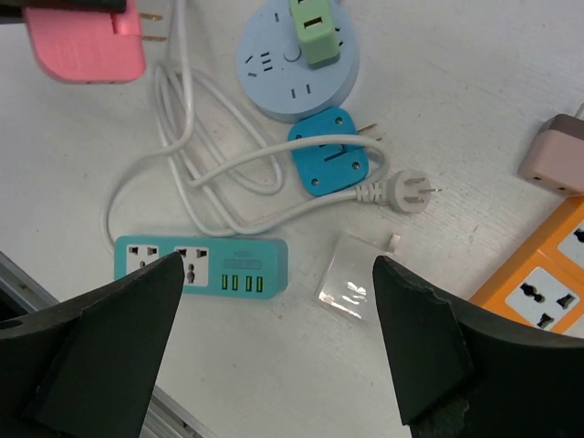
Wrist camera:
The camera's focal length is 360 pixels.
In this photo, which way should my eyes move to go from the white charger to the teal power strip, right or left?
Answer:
left
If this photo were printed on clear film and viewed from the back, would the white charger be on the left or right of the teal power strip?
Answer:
left
